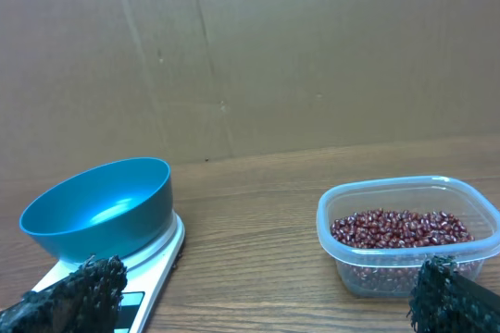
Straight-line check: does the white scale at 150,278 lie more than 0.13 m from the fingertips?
Yes.
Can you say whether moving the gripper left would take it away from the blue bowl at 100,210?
No.
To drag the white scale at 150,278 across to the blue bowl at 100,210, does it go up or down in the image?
Up.
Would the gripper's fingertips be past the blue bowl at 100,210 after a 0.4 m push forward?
Yes.
